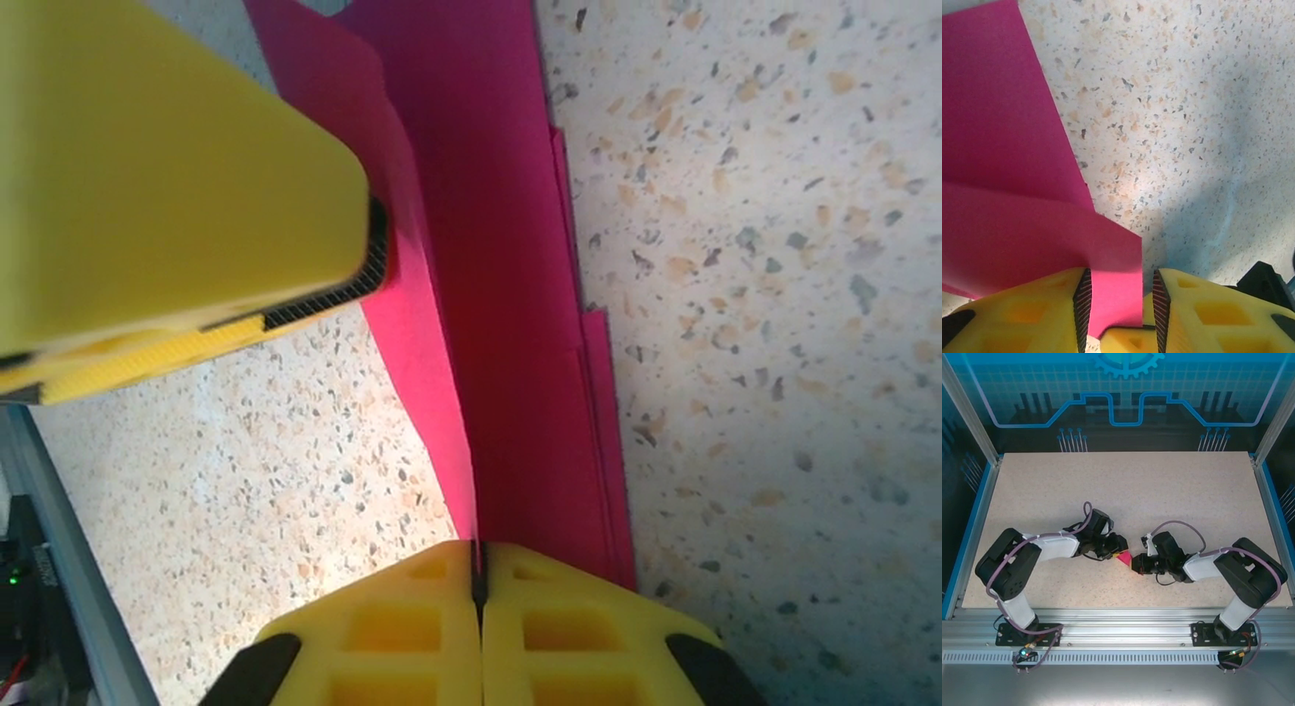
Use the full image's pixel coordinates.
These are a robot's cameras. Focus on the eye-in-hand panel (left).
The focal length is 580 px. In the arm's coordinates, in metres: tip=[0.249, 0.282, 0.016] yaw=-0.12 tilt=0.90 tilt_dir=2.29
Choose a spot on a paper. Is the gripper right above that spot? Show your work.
Paper: at (500, 294)
Spot straight below the gripper: (519, 560)
Error right in the image ≈ 0.002 m
Error up in the image ≈ 0.046 m
Image right, in the arm's axes = (cos(yaw), sin(yaw)) = (cos(-0.12), sin(-0.12)) = (0.993, -0.120)
Image up, in the arm's axes = (-sin(yaw), cos(yaw)) = (0.120, 0.993)
Move = error right * image right + error up * image up = 0.002 * (0.993, -0.120) + 0.046 * (0.120, 0.993) = (0.008, 0.045) m
Target = tip + move = (0.249, 0.282) + (0.008, 0.045) = (0.257, 0.327) m
Distance to move = sqrt(0.008^2 + 0.045^2) = 0.046 m
Lined up (within 0.02 m)? 0.046 >= 0.02, so no
